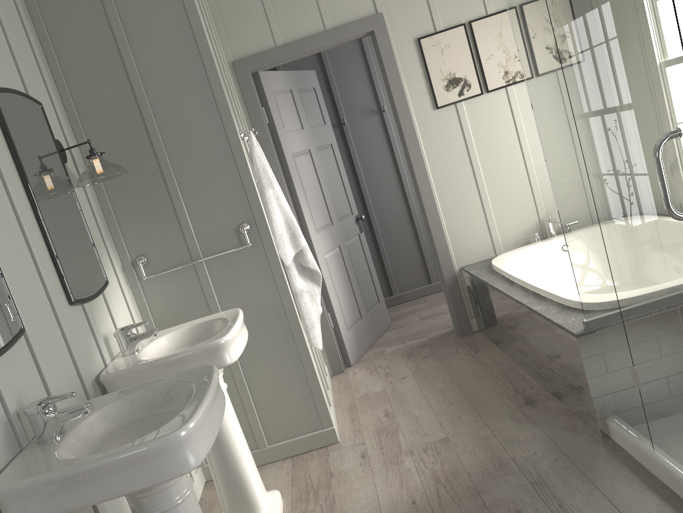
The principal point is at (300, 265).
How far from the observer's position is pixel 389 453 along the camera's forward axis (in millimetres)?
2832

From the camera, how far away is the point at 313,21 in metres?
3.76

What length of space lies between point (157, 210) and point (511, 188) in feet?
7.70

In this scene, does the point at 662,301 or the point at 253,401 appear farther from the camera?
the point at 253,401

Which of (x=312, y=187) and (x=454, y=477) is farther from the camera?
(x=312, y=187)

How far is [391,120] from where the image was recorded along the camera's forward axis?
5.13 metres

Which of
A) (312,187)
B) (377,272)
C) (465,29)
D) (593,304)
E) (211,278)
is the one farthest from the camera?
(377,272)

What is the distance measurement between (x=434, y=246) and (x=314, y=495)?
6.43 ft

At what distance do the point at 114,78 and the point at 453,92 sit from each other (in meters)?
2.14

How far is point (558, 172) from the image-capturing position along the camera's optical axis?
2.16m

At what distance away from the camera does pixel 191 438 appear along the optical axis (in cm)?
145

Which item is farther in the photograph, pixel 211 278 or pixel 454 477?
pixel 211 278

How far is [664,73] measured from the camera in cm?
141

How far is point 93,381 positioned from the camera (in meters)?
2.24

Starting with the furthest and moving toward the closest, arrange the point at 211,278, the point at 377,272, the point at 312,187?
the point at 377,272 → the point at 312,187 → the point at 211,278

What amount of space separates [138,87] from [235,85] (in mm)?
1097

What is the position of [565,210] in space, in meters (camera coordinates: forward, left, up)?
(2.21, -0.99, 0.21)

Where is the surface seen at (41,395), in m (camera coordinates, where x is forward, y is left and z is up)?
(1.86, 0.81, -0.41)

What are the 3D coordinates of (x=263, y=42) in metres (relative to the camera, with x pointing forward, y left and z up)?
(3.78, 0.24, 1.43)

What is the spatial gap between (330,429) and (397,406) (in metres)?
0.45

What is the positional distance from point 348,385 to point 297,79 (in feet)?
7.19

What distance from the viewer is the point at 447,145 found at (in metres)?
3.88

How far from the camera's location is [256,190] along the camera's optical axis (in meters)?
2.90
